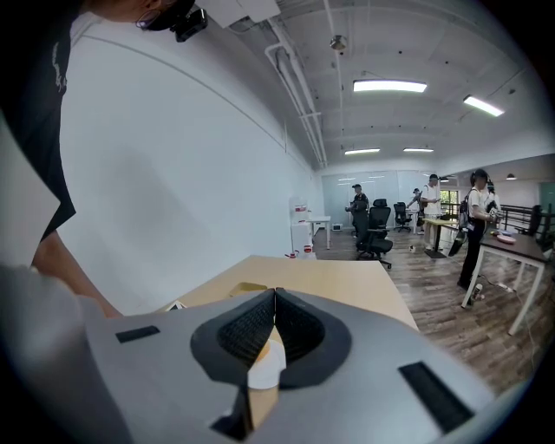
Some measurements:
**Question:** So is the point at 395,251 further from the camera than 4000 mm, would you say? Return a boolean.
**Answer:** False

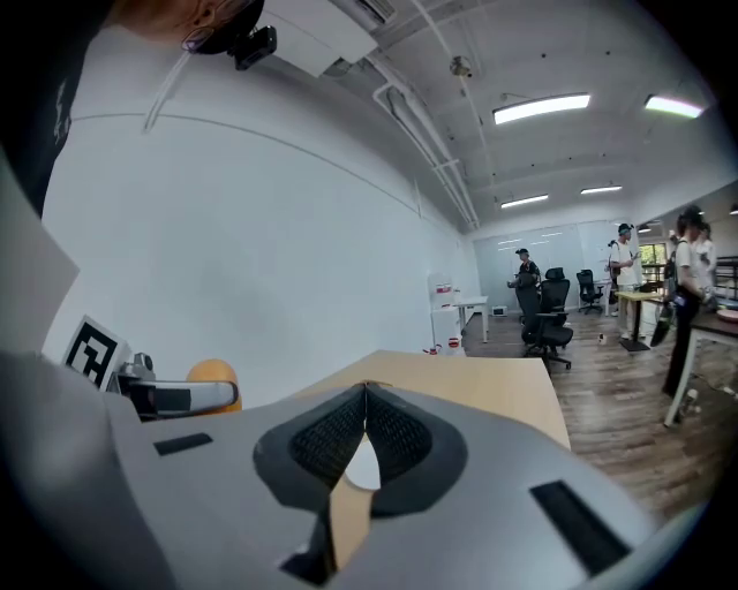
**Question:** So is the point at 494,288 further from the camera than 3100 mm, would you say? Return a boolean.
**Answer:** True

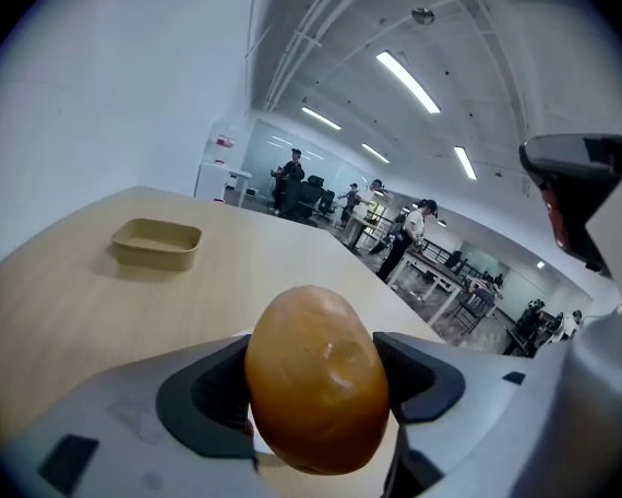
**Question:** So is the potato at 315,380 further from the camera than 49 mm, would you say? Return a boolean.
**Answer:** True

